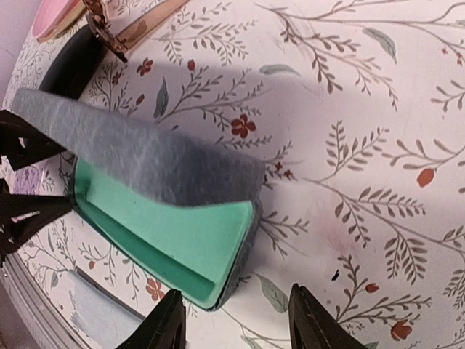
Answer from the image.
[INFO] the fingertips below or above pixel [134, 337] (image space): Above.
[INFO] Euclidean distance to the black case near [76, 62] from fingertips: 0.233 metres.
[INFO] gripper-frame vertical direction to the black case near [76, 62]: Up.
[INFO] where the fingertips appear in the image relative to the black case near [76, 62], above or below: Below.
